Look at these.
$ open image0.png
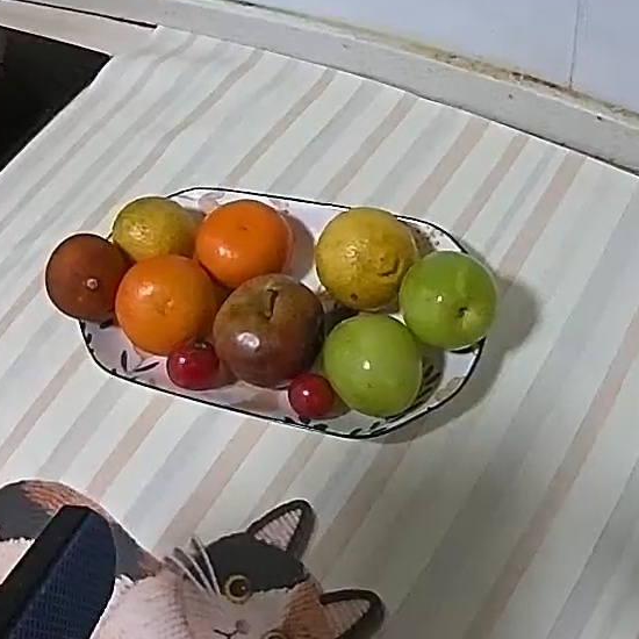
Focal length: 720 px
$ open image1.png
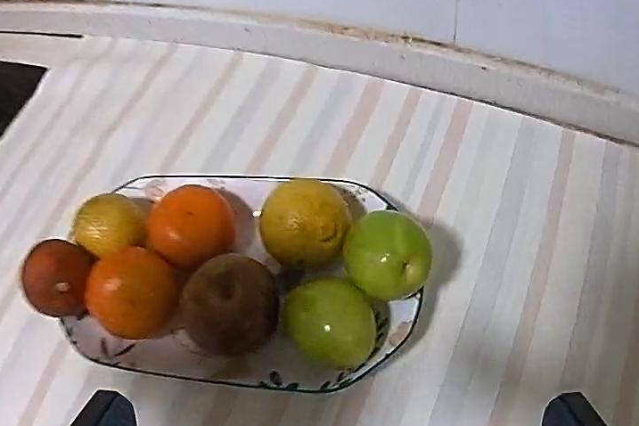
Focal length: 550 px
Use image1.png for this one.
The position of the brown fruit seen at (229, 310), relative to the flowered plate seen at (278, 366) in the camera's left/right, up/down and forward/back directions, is 2.6 centimetres left, 4.0 centimetres up and 2.9 centimetres back.
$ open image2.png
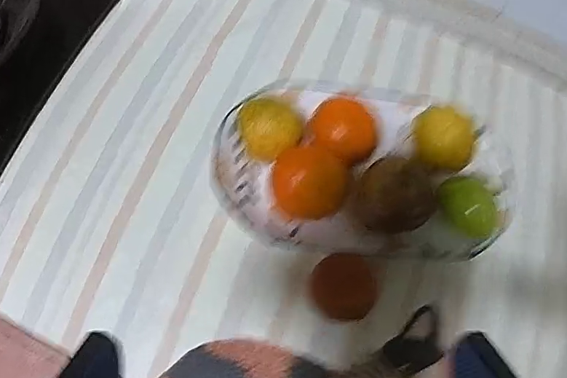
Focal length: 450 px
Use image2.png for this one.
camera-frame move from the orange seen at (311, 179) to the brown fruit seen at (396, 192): 6.6 centimetres right, 1.0 centimetres down and 0.0 centimetres back
